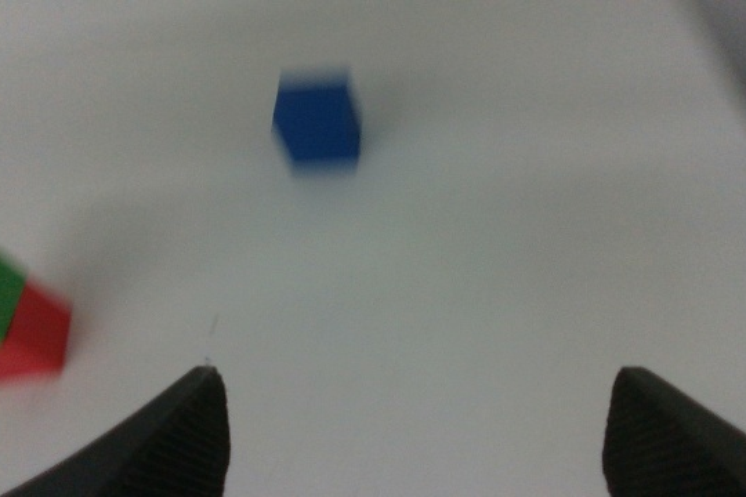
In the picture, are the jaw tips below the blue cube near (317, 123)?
Yes
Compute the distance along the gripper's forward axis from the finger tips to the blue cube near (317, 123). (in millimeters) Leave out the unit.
325
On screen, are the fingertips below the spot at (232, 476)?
No
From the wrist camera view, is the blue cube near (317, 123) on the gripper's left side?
Yes
